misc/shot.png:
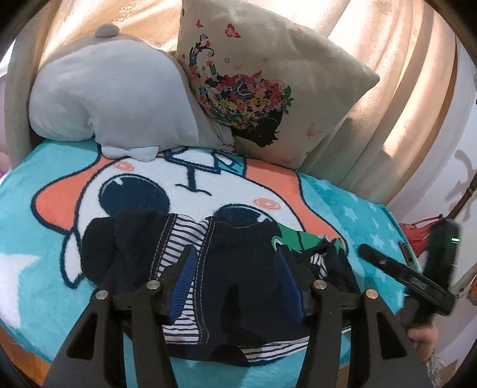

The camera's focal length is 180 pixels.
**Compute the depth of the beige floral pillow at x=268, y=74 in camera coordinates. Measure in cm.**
22.1

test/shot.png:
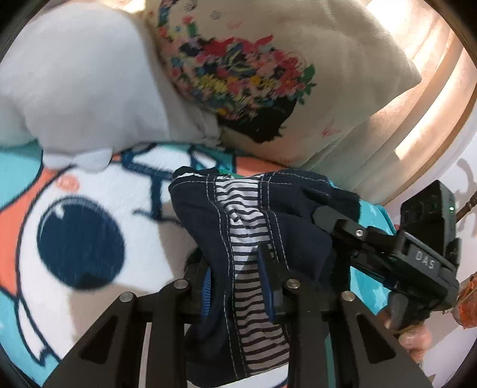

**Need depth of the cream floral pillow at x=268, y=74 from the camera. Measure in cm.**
14.6

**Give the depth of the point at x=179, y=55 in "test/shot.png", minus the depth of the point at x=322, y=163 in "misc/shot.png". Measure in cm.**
-30.9

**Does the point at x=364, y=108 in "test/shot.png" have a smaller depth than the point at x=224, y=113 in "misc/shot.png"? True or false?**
true

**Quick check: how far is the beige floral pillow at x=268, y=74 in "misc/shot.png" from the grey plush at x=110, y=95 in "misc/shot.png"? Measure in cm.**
23.3

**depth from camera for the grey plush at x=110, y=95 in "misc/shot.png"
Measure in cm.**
18.4

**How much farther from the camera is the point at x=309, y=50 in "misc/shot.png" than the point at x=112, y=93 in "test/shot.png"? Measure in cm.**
6.6

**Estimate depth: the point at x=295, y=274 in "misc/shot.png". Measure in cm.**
8.4

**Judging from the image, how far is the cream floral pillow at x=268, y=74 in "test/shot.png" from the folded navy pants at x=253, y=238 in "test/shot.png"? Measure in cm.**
15.1

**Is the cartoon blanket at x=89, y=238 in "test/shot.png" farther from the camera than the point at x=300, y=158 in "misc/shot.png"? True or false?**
false

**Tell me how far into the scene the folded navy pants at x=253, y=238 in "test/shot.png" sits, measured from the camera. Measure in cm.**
12.1

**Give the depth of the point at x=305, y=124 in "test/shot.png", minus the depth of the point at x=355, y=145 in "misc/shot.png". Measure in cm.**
-19.8

